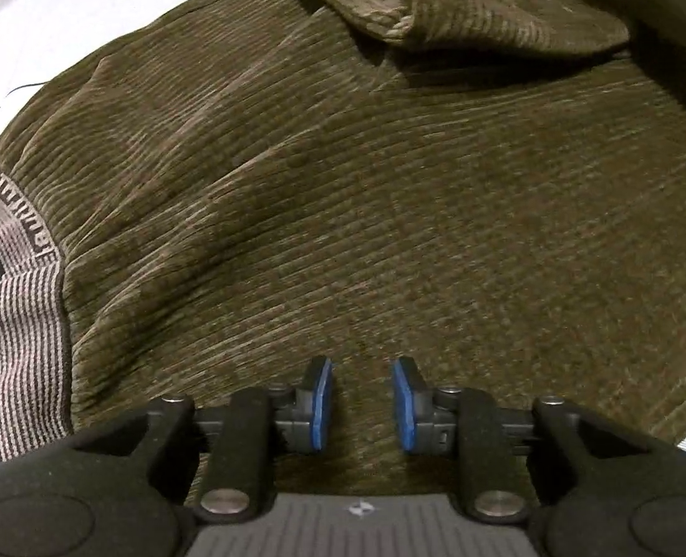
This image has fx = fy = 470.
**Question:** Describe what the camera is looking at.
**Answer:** A piece of olive-brown ribbed fabric, which looks like a corduroy garment, fills most of the view over a white surface. A grey striped band with lettering is at the left edge. A black gripper with blue pads on its fingertips is at the bottom.

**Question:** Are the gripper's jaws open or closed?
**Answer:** The jaws are open, with a gap between them.

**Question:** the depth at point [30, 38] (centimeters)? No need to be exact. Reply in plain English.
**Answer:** The camera is 37 centimetres from point [30, 38].

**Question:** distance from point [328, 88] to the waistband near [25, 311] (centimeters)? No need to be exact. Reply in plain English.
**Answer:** Straight line: 20 centimetres.

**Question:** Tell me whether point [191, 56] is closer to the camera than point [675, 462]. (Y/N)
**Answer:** N.

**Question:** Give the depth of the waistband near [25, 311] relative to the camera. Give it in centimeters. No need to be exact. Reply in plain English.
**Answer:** It's 18 centimetres away.

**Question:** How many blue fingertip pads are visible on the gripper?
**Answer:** There are two blue fingertip pads.

